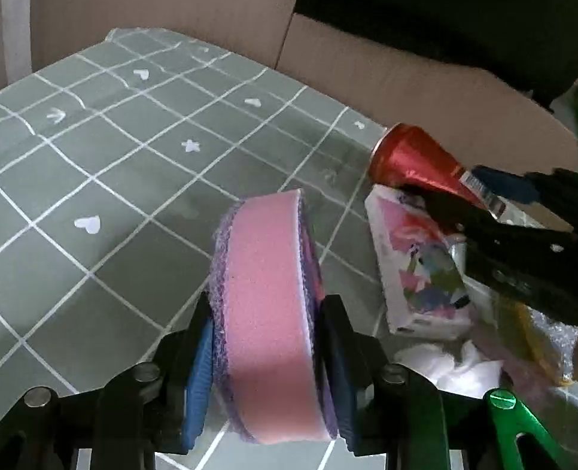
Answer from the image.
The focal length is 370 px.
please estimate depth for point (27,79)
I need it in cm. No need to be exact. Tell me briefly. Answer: Relative to the camera, point (27,79) sits at a depth of 23 cm.
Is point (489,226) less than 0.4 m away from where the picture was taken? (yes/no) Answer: Yes.
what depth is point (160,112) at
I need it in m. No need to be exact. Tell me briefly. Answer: Seen from the camera, point (160,112) lies at a depth of 0.26 m.
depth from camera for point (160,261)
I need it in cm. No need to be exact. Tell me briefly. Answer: Point (160,261) has a depth from the camera of 18 cm.
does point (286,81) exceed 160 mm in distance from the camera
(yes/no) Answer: Yes.
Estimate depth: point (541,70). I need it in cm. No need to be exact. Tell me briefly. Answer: The camera is separated from point (541,70) by 26 cm.
